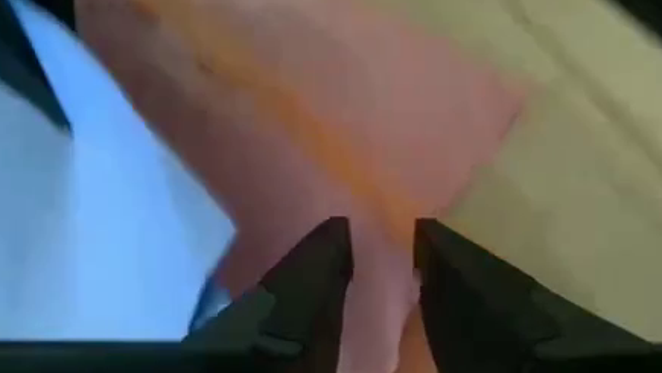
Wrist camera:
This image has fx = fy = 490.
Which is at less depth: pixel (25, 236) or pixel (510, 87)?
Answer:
Looks like pixel (510, 87).
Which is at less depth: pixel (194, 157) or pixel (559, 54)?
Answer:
Looks like pixel (559, 54).
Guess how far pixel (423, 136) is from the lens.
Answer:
Somewhere near 13.5cm.
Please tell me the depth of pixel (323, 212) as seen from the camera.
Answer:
Somewhere near 13.7cm.
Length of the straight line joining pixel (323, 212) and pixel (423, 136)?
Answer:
Around 3.5cm, point to point.
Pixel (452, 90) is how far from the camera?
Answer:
Looks like 13.8cm.
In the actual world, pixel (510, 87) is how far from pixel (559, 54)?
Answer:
It comes to 1.6cm.
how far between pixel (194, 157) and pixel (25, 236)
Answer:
They're about 6.6cm apart.
